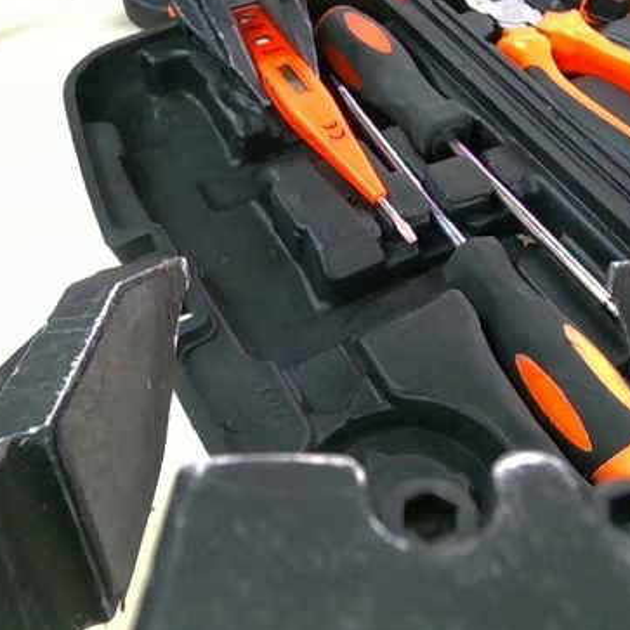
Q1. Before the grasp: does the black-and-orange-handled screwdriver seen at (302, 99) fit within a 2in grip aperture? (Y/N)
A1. Y

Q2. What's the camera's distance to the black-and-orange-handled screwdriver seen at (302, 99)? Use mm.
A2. 243mm

